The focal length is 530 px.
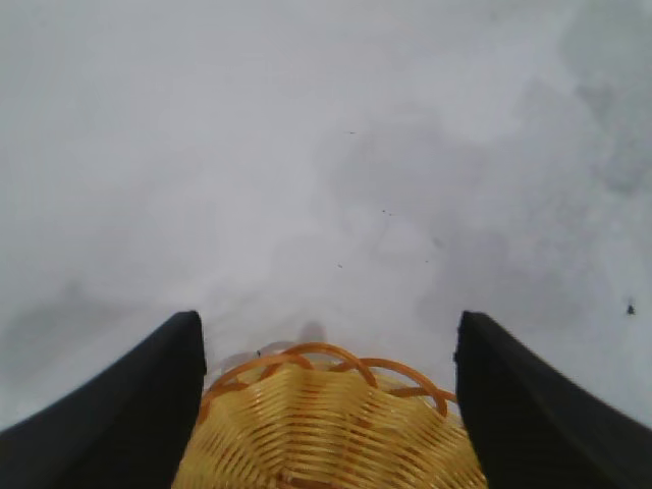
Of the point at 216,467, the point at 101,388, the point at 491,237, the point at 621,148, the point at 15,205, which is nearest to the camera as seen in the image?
the point at 101,388

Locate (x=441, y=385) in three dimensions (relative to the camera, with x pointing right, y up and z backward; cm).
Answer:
(5.3, -7.5, -25.7)

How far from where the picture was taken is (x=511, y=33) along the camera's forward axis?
0.332 m

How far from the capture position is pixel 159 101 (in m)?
0.265

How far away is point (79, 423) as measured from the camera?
2.98 inches

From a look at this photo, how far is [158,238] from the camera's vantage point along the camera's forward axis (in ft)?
0.812

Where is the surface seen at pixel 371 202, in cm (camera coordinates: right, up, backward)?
(2.1, 1.5, -28.0)

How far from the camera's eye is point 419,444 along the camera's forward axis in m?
0.213

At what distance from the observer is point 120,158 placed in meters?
0.253

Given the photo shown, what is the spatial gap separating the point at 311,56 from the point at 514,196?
138mm

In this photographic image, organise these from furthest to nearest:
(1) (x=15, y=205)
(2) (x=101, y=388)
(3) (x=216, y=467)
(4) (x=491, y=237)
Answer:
1. (4) (x=491, y=237)
2. (1) (x=15, y=205)
3. (3) (x=216, y=467)
4. (2) (x=101, y=388)

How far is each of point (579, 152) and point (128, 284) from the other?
25.9 centimetres

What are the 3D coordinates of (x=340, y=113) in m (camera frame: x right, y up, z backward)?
(0.005, 0.065, -0.289)

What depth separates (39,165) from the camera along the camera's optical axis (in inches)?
9.55

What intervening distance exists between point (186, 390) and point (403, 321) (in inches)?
6.81

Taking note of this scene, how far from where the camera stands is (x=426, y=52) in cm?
31.4

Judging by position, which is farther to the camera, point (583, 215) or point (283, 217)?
point (583, 215)

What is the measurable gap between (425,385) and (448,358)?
0.149ft

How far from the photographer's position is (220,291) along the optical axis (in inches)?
9.77

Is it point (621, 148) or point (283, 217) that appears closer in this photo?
point (283, 217)

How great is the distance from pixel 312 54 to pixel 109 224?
0.465ft

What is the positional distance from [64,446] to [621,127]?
0.345 metres

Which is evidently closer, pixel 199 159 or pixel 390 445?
pixel 390 445
